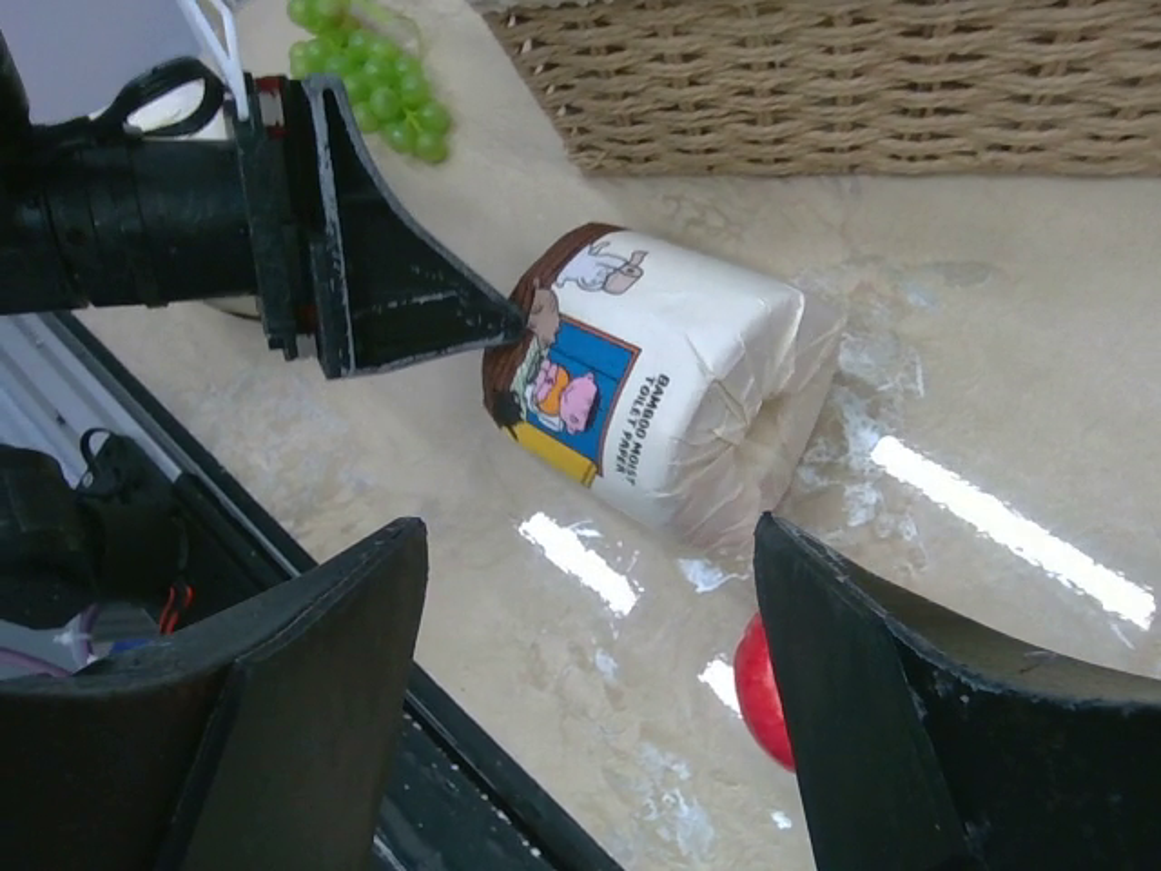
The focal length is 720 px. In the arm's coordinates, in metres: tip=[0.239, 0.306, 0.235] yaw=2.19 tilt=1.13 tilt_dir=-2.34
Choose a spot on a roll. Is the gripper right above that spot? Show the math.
Roll: at (666, 376)
Going straight down, the gripper lands at: (749, 572)
Offset right in the image ≈ -0.009 m
Offset up in the image ≈ 0.064 m
Image right, in the arm's axes = (cos(yaw), sin(yaw)) = (cos(2.19), sin(2.19)) = (-0.580, 0.814)
Image up, in the arm's axes = (-sin(yaw), cos(yaw)) = (-0.814, -0.580)
Move = offset right × image right + offset up × image up = -0.009 × (-0.580, 0.814) + 0.064 × (-0.814, -0.580) = (-0.047, -0.044) m
Target = tip + move = (0.239, 0.306) + (-0.047, -0.044) = (0.192, 0.262) m
Length of the move = √((-0.047)² + (-0.044)²) = 0.064 m
Lined up (within 0.02 m)? 0.064 ≥ 0.02, so no
